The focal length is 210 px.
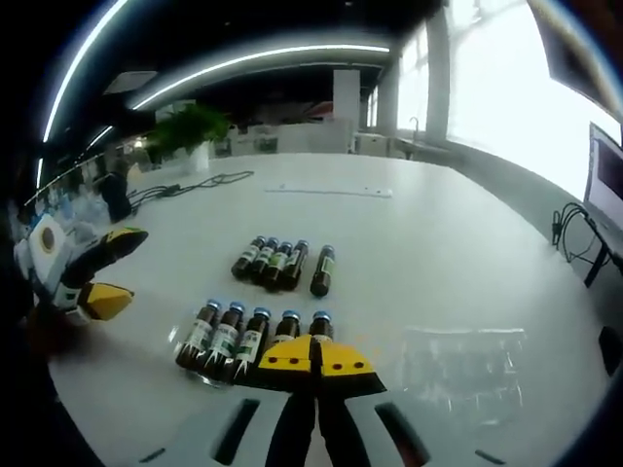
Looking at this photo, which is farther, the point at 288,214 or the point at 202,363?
the point at 288,214

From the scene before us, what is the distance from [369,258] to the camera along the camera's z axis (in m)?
0.25

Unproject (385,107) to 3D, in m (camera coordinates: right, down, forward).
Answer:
(1.349, -2.816, 3.570)

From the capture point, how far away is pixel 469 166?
1199 mm

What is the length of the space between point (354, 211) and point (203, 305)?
0.923 feet

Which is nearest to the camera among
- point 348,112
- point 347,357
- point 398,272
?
point 347,357

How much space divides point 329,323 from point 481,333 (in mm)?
154

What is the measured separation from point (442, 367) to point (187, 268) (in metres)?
0.30

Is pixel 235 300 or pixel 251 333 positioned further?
pixel 235 300

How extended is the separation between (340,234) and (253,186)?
1.033ft

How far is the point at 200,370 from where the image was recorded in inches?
4.12

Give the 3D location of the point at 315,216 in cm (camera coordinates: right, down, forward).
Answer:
(-1.1, -3.9, 34.4)

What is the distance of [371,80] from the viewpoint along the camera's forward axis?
147.49 inches

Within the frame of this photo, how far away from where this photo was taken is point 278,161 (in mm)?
772

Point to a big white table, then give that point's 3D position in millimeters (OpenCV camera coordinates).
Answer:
(458,233), at (233, -10, 300)

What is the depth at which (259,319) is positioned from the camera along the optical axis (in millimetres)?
149

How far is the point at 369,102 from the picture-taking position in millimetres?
4043

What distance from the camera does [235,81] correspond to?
330.9 centimetres
